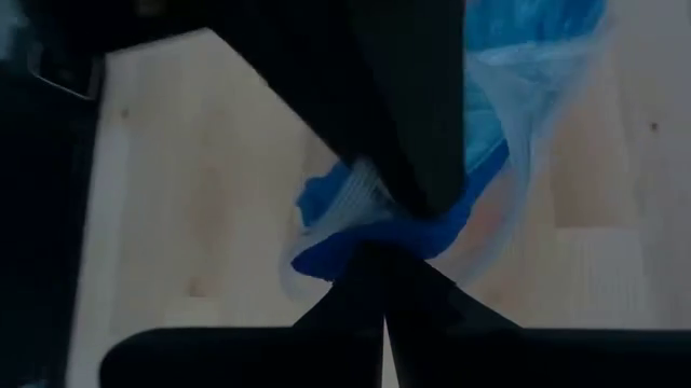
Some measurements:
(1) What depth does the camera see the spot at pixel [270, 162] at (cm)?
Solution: 24.6 centimeters
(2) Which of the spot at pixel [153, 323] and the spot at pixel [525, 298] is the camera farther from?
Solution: The spot at pixel [153, 323]
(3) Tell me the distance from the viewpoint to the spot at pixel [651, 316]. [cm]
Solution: 18.5 centimeters
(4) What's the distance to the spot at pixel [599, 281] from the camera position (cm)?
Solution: 19.3 centimeters
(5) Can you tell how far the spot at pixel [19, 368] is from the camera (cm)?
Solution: 25.5 centimeters
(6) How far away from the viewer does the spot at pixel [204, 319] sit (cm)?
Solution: 23.4 centimeters
